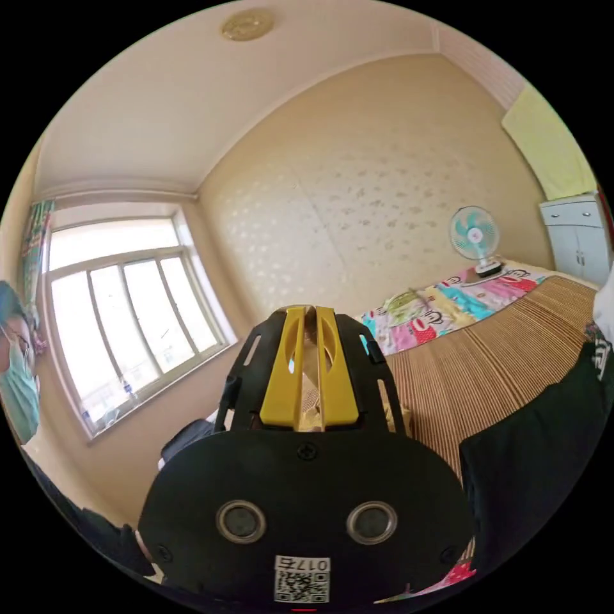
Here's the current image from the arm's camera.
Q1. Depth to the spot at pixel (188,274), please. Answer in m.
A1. 2.07 m.

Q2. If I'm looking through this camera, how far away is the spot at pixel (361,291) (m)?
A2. 1.62 m.

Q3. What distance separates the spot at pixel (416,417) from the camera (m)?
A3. 0.43 m.

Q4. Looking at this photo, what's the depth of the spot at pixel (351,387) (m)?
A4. 0.07 m.

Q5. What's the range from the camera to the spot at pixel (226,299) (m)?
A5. 2.16 m.

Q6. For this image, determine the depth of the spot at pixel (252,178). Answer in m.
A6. 1.69 m.

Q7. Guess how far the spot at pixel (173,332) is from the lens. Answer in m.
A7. 1.66 m.

